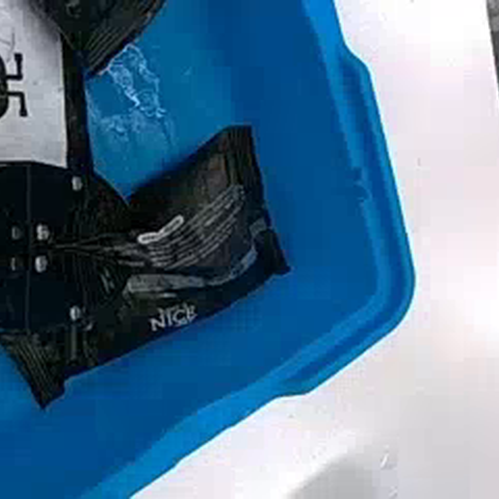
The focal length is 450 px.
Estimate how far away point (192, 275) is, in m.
0.220
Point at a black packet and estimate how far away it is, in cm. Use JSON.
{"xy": [179, 246], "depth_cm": 20.8}
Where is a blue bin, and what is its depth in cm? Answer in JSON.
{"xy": [233, 61], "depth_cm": 21.9}
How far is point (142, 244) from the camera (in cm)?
19.7
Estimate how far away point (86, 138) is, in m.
0.196
